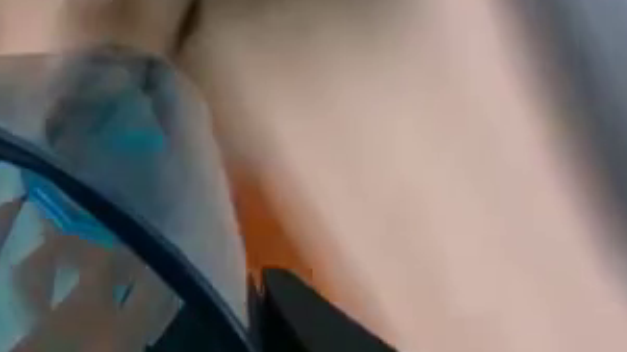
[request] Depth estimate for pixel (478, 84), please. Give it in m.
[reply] 0.541 meters
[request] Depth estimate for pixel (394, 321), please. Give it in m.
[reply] 0.428 meters
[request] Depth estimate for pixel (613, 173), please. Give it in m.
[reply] 1.840 meters
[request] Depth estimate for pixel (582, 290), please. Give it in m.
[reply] 0.496 meters
